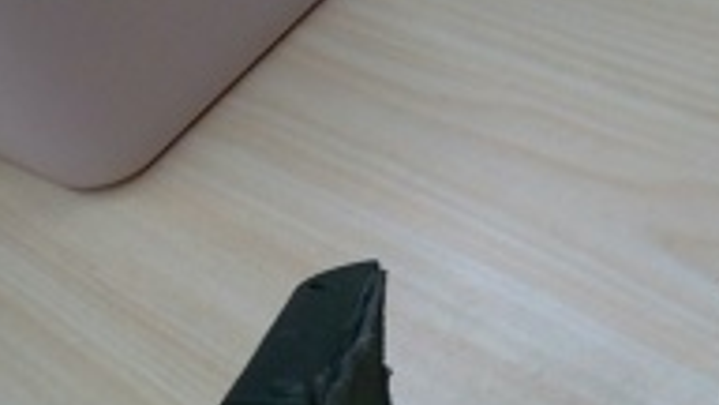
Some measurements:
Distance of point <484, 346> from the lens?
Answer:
7.7 inches
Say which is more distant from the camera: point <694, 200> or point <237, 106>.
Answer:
Point <237, 106>
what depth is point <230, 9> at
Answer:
10.5 inches
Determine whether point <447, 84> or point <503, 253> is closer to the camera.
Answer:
Point <503, 253>
